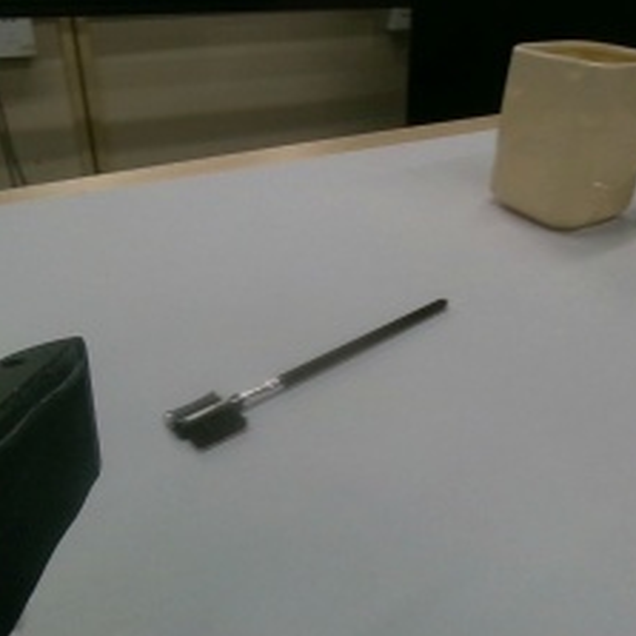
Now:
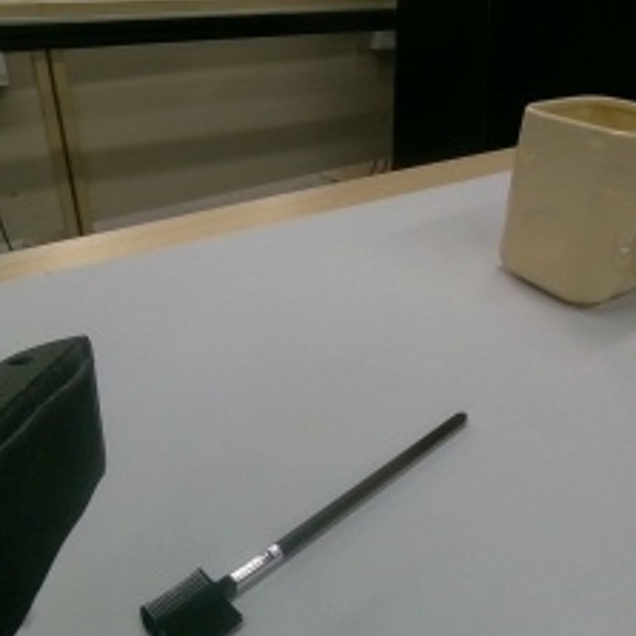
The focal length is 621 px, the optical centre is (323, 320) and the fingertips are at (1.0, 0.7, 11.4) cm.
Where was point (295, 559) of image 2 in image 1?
[292, 391]
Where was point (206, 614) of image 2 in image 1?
[218, 419]
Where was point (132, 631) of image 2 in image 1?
[157, 428]
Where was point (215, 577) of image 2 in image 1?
[225, 396]
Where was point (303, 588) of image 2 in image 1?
[300, 411]
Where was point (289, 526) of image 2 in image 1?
[288, 366]
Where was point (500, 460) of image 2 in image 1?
[474, 334]
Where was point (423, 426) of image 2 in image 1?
[408, 306]
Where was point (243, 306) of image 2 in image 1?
[253, 221]
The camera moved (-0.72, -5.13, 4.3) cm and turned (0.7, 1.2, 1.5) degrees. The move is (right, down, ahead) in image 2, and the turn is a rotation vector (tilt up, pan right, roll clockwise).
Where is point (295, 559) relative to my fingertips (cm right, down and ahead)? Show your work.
Match in image 1: (292, 391)
Lens distortion: small
With the camera's turn undone = (292, 391) rotated by (-0.7, -1.2, -1.5) degrees = (281, 400)
Shift in y = 400 - 559 = -159 px
Pixels from centre = 400 - 320 = 80 px
Depth = (focal length × move down - pixels from centre × move ahead) / shift = (621 × (-5.13) - 80 × 4.3) / (-159) = (-3185.73 - 344) / (-159) = -3529.73 / (-159) = 22.2 cm
Right of the camera = (x - centre x) × depth / focal length = (295 - 323) × 22.2 / 621 = -1.0 cm
Down from the camera = (y - centre y) × depth / focal length = (559 - 320) × 22.2 / 621 = 8.5 cm
Offset = (right, down, depth) - fingertips = (-1.0, 8.5, 22.2) - (1.0, 0.7, 11.4) = (-2.0, 7.8, 10.8) cm
Between the fingers? no
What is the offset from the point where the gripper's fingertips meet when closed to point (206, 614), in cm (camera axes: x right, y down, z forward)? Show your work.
Match in image 1: (218, 419)
Lens distortion: small
With the camera's turn undone = (218, 419) rotated by (-0.7, -1.2, -1.5) degrees = (207, 430)
Shift in y = 430 - 614 = -184 px
Pixels from centre = 430 - 320 = 110 px
Depth = (focal length × move down - pixels from centre × move ahead) / shift = (621 × (-5.13) - 110 × 4.3) / (-184) = (-3185.73 - 473) / (-184) = -3658.73 / (-184) = 19.9 cm
Right of the camera = (x - centre x) × depth / focal length = (206 - 323) × 19.9 / 621 = -3.7 cm
Down from the camera = (y - centre y) × depth / focal length = (614 - 320) × 19.9 / 621 = 9.4 cm
Offset = (right, down, depth) - fingertips = (-3.7, 9.4, 19.9) - (1.0, 0.7, 11.4) = (-4.7, 8.7, 8.5) cm
Between the fingers? no
